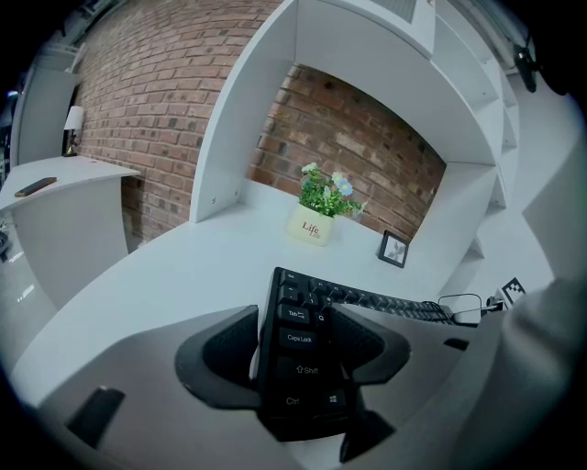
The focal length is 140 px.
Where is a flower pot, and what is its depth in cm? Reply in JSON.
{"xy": [310, 225], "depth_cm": 31.5}
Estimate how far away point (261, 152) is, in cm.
43.7
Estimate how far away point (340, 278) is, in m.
0.257
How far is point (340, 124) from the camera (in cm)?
39.9
